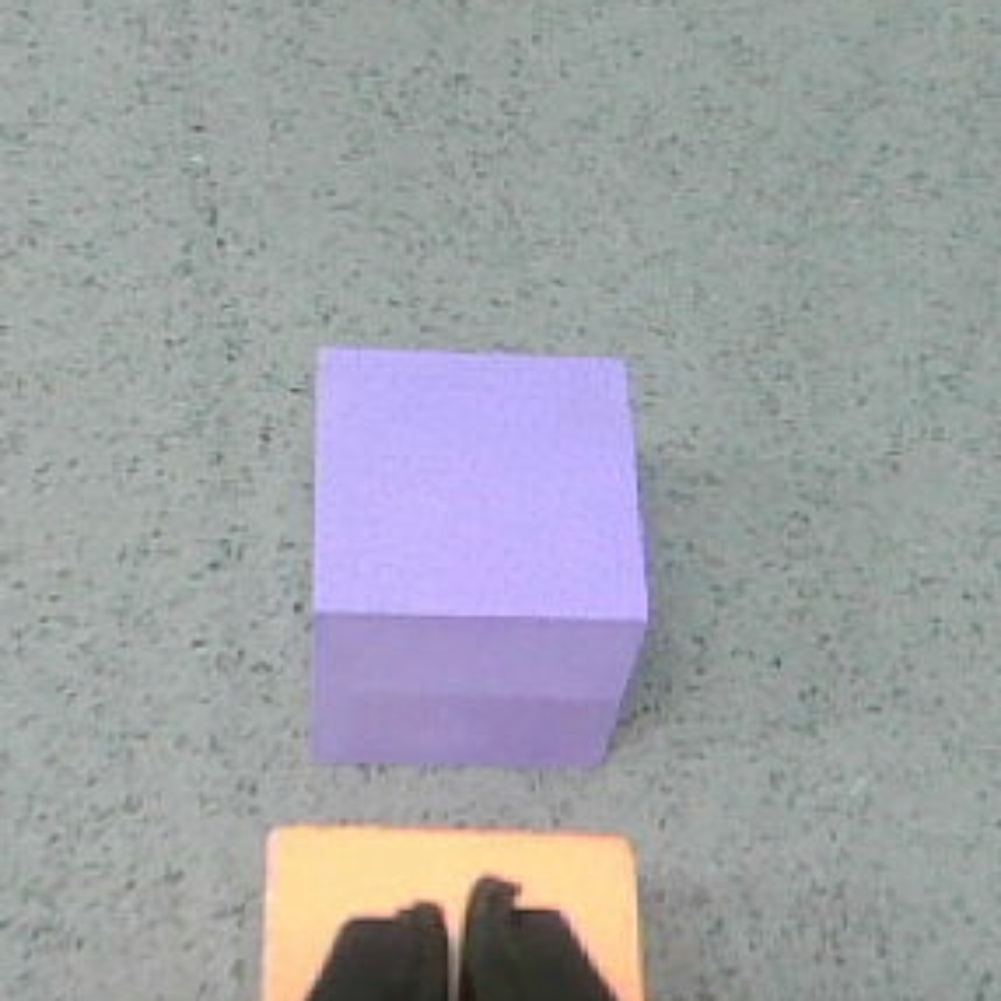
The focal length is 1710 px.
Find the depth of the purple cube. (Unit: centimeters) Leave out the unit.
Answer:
30.5
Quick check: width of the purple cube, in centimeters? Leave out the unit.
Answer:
5.9
